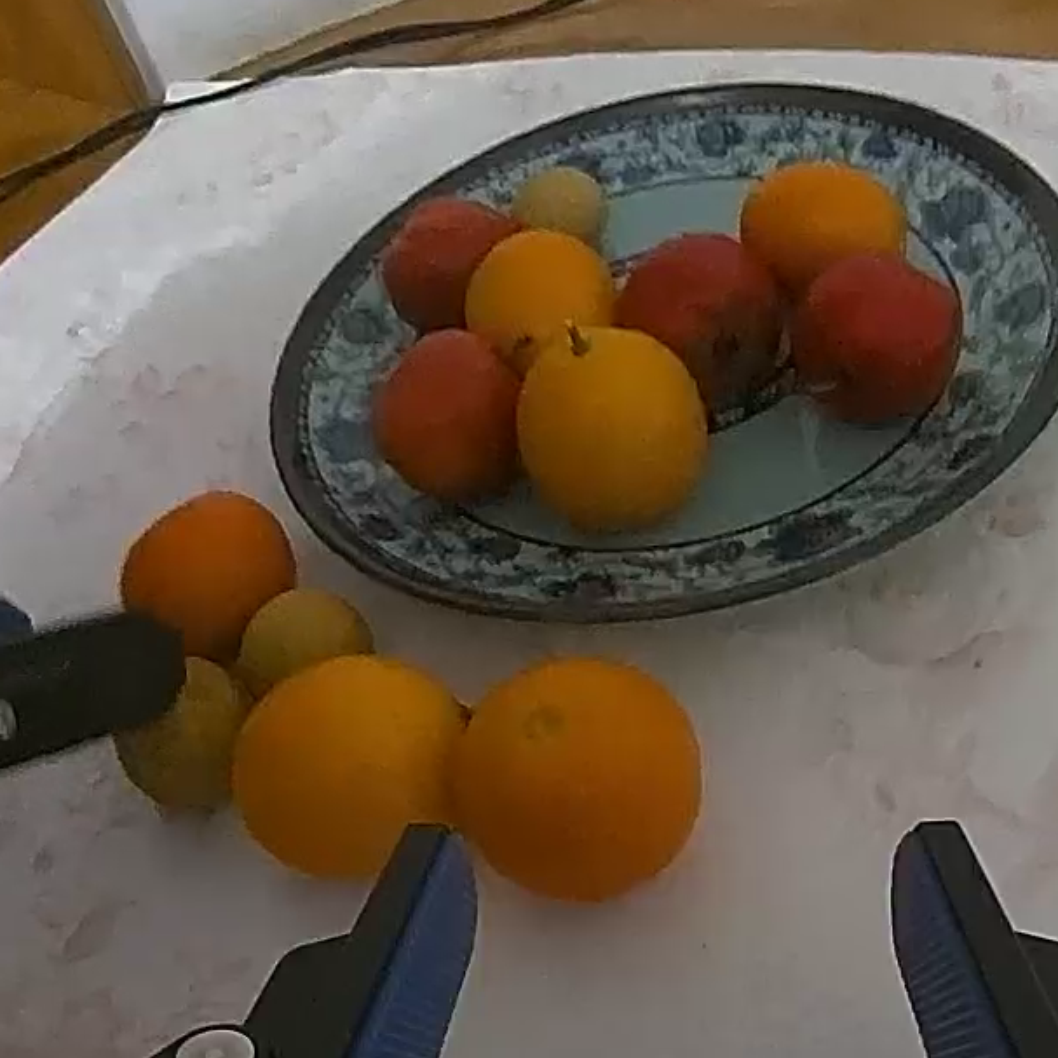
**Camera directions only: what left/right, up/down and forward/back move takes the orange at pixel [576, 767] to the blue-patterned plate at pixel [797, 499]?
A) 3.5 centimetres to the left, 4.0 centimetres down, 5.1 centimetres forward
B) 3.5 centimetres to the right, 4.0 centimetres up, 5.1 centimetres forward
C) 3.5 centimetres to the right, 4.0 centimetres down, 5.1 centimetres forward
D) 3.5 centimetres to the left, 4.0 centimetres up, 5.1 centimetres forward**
B

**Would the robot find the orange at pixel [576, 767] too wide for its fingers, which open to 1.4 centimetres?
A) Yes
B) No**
A

